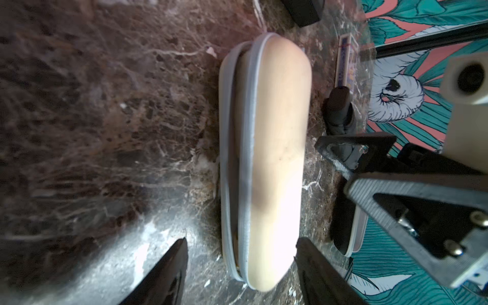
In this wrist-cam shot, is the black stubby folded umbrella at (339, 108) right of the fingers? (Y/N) Y
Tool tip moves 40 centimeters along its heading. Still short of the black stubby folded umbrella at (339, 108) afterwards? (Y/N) N
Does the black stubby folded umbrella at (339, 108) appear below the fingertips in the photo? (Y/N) N.
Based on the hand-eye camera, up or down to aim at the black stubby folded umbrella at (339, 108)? Go up to aim at the black stubby folded umbrella at (339, 108).
